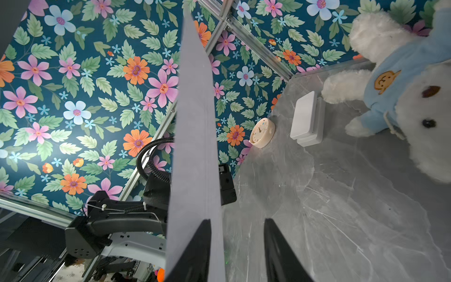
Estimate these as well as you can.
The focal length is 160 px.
**Question:** Given the gripper's current pointing direction, how far ahead of the fingertips is the teddy bear?
[A] 26.5 cm [B] 43.6 cm [C] 71.6 cm [D] 16.2 cm
**Answer:** [D]

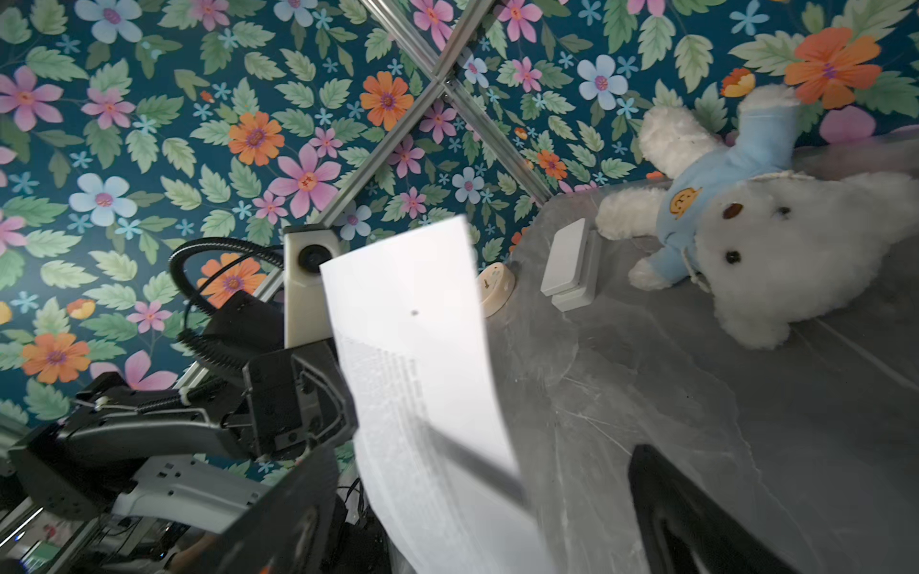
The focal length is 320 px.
**Question:** Given the gripper's current pointing direction, how far ahead of the fingertips is the teddy bear?
[A] 17.5 cm [B] 37.3 cm [C] 3.8 cm [D] 8.2 cm
**Answer:** [A]

